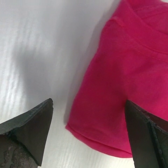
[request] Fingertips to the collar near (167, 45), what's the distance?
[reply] Distance is 9.5 cm.
